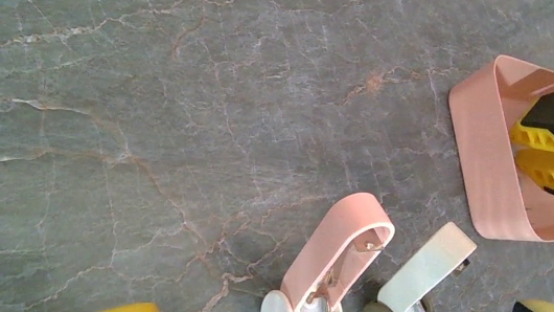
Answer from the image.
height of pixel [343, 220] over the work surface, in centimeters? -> roughly 6.0cm
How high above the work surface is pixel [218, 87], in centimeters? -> roughly 0.0cm
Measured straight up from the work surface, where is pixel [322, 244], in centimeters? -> roughly 4.8cm
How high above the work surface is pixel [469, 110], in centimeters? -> roughly 1.8cm
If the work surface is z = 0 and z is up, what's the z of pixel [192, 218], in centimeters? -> roughly 0.0cm
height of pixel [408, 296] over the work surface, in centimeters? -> roughly 3.9cm
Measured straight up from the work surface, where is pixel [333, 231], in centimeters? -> roughly 5.5cm
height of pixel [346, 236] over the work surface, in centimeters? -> roughly 6.2cm
